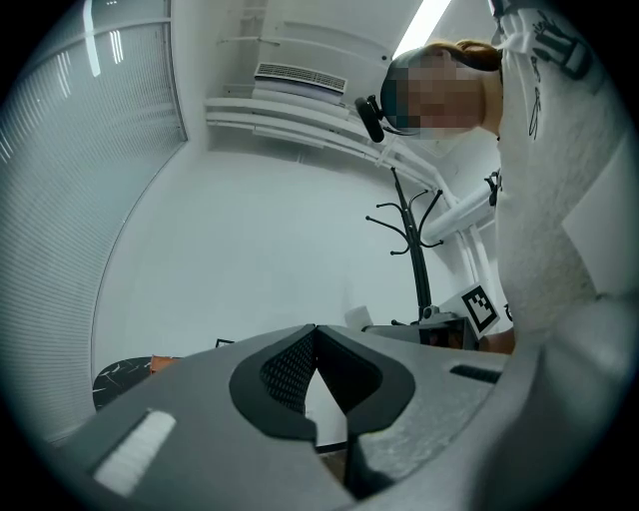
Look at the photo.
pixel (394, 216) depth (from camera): 1.6 metres
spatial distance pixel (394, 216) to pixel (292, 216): 1.2 metres
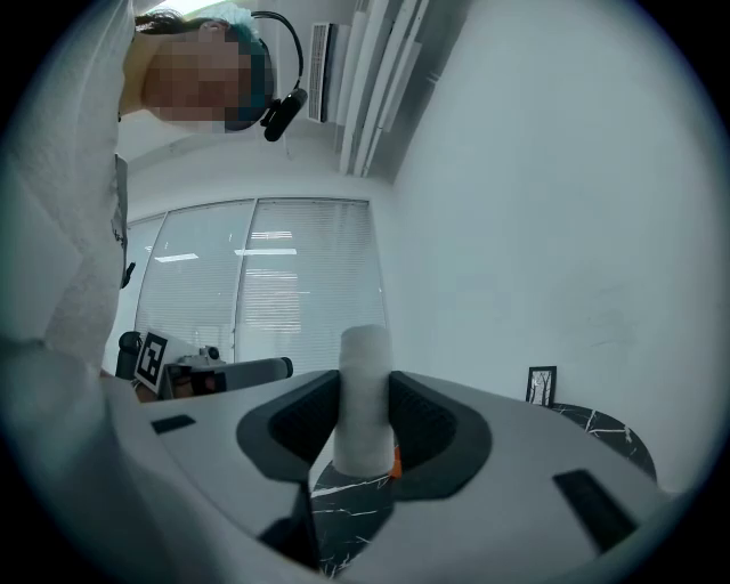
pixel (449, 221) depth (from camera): 0.9 metres
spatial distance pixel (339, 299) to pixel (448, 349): 0.8 metres
